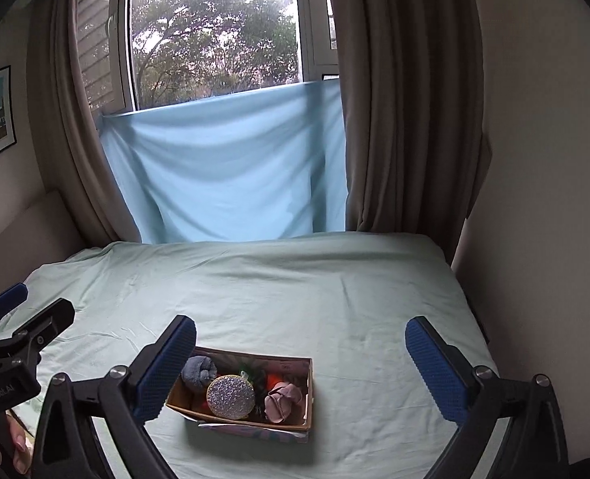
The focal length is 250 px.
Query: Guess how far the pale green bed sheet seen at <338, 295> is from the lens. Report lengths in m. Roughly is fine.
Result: I'd say 0.77 m.
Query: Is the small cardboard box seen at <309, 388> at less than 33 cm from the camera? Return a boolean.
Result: false
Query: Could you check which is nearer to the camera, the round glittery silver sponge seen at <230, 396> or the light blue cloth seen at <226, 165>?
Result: the round glittery silver sponge
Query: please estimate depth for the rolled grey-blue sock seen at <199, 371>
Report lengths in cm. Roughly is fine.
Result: About 48 cm.
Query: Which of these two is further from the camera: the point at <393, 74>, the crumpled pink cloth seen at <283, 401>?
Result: It's the point at <393, 74>.
